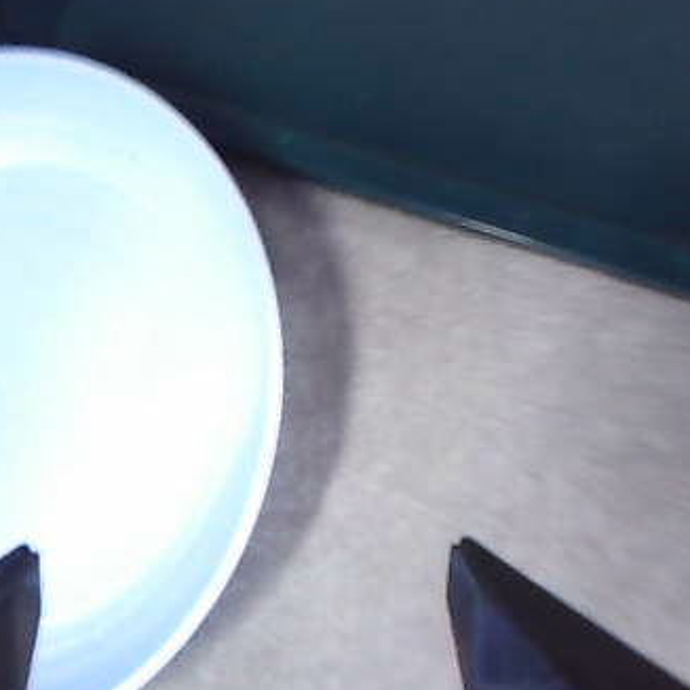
1. How much should the hand move up or down, in its own frame, to line up with the black tray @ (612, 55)? Round it.
Up by 0.05 m
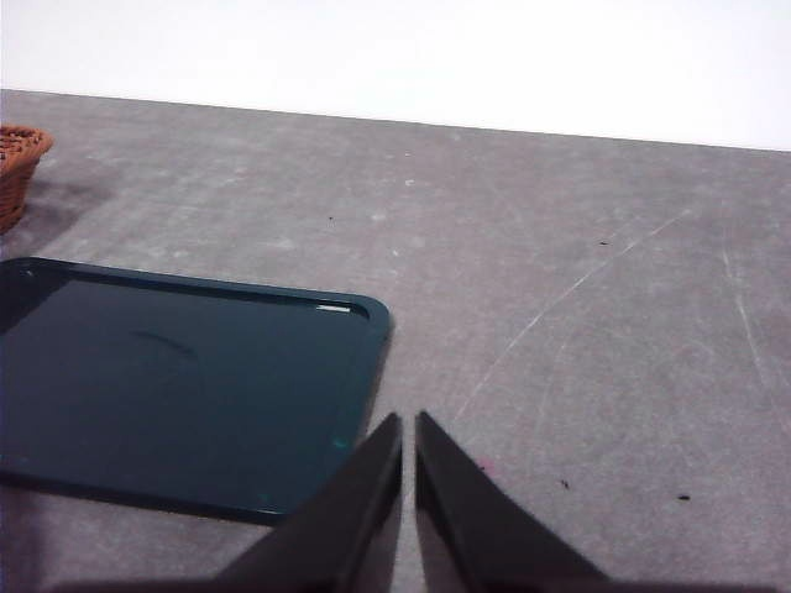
2. How much should the hand move up or down, in its own frame, to line up with the wicker basket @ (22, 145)? Round it.
Up by 0.03 m
